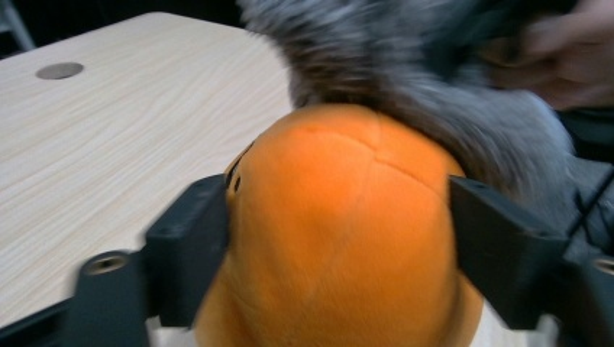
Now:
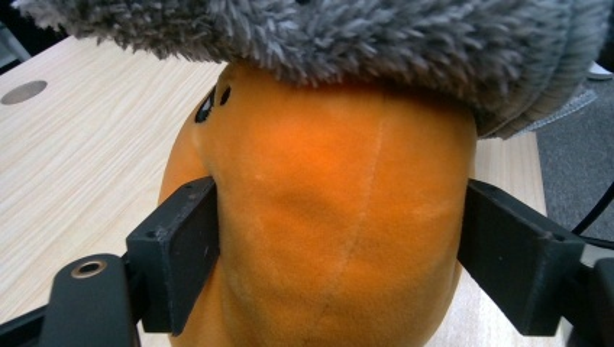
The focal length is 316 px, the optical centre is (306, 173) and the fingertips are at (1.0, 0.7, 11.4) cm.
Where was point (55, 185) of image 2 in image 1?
[90, 167]
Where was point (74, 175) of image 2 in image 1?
[115, 156]
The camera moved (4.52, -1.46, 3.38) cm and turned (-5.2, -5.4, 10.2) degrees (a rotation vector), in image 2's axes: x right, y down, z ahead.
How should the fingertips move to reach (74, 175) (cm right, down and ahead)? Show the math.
Same point in image 1: (115, 156)
Lens distortion: small
With the camera's turn undone = (115, 156) rotated by (5.2, 5.4, -10.2) degrees = (150, 159)
Disparity in x = 150 - 74 = 76 px
Pixels from centre = 150 - 306 = -156 px
Depth = (focal length · move right - pixels from centre · move ahead) / disparity = (316 · 4.52 - (-156) · 3.38) / 76 = (1428.32 - (-527.28)) / 76 = 1955.6 / 76 = 25.7 cm
Right of the camera ≈ -19.1 cm
Down from the camera ≈ 0.2 cm
Offset = (right, down, depth) - fingertips = (-19.1, 0.2, 25.7) - (1.0, 0.7, 11.4) = (-20.1, -0.5, 14.3) cm
Would closing now pinch that exact spot? no
